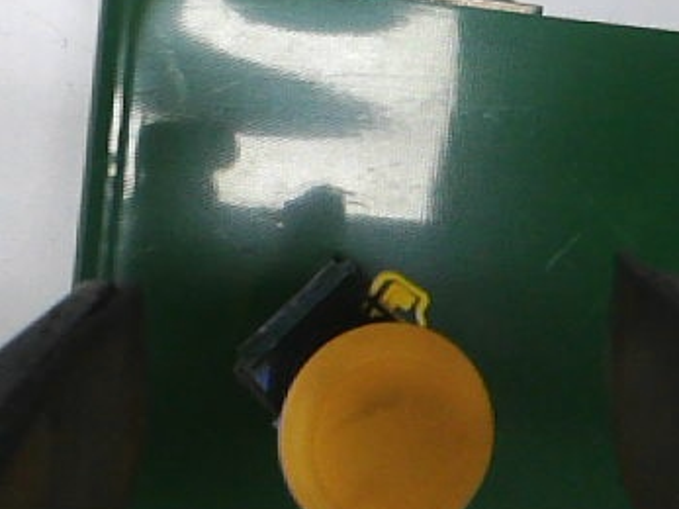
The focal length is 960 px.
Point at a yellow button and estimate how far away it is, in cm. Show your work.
Position in the image: (388, 421)
Edge pixels: (280, 434), (494, 434)
Size in the image = 494 - 280 = 214 px
Physical size ≈ 3.7 cm
Distance from the camera = focal length × physical size / size in the image = 960 × 3.7 / 214 = 16.6 cm
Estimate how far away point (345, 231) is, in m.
0.239
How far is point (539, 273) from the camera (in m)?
0.248
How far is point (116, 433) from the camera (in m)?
0.110
